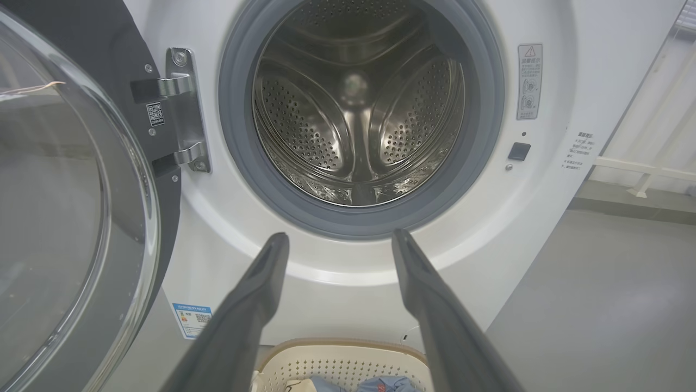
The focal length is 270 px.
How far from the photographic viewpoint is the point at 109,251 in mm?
213

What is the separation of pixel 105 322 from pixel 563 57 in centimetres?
48.0

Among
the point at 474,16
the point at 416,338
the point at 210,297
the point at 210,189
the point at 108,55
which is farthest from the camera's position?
the point at 416,338

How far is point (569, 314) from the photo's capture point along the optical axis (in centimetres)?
72.1

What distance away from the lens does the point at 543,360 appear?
0.597 metres

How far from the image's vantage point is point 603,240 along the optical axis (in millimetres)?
1053

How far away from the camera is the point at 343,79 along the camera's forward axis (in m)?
0.593

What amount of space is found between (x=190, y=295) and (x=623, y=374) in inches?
37.35

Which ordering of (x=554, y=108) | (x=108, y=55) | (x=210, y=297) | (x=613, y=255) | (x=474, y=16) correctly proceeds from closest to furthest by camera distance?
(x=108, y=55)
(x=474, y=16)
(x=554, y=108)
(x=210, y=297)
(x=613, y=255)

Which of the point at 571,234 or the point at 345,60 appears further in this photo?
the point at 571,234

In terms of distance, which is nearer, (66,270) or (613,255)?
(66,270)

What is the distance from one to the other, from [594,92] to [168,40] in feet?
1.486

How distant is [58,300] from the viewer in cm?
19.9

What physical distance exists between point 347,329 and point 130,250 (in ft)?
1.286

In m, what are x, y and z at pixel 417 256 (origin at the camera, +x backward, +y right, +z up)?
(-0.088, 0.023, -0.015)

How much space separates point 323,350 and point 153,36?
47.3 centimetres

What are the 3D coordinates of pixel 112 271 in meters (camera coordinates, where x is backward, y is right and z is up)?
(-0.206, -0.188, -0.048)

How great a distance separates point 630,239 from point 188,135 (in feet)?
5.255

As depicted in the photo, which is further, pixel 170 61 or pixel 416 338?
pixel 416 338

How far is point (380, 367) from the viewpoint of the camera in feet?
1.513

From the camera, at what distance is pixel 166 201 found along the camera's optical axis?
0.285 m

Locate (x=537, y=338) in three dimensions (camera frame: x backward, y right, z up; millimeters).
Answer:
(-646, 466, -315)

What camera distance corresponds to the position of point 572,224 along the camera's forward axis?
1.139 metres
